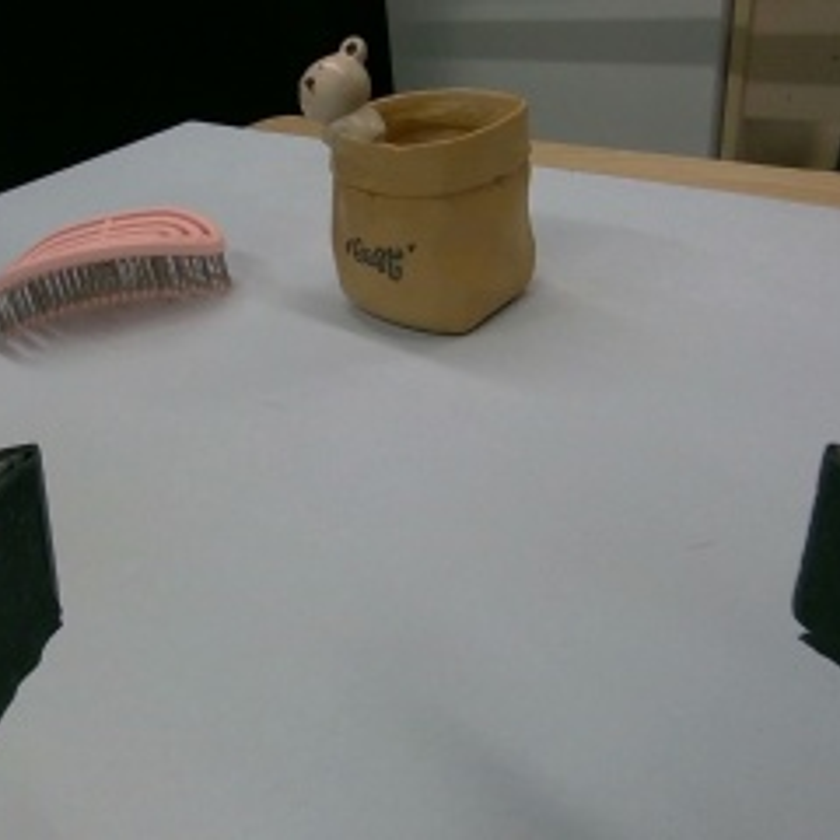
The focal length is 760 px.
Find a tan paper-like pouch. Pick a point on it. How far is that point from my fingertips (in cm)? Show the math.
Where the fingertips would meet: at (415, 463), depth ≈ 11.2 cm
Tan paper-like pouch: at (439, 211), depth ≈ 27.4 cm
Ahead = object depth - fingertip depth = 27.4 - 11.2 = 16.2 cm
Right of the fingertips ≈ 2.1 cm
Down from the fingertips ≈ -8.1 cm
Total distance = √(ahead² + right² + down²) = √(16.2² + 2.1² + (-8.1)²) = 18.2 cm
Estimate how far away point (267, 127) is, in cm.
70.0
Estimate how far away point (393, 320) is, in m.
0.309
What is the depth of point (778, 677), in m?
0.162
